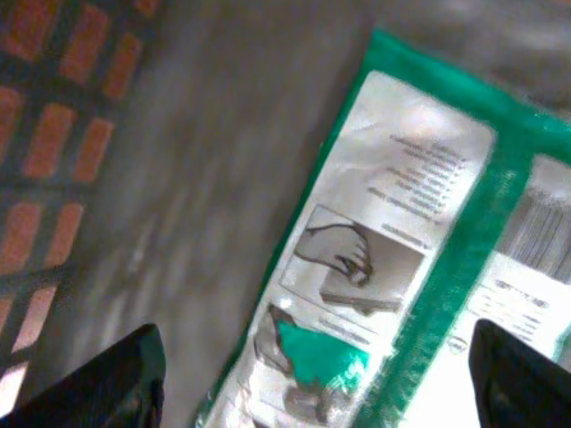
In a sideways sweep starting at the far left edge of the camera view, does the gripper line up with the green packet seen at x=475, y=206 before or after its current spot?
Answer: After
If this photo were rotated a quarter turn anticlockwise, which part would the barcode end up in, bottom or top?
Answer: Top
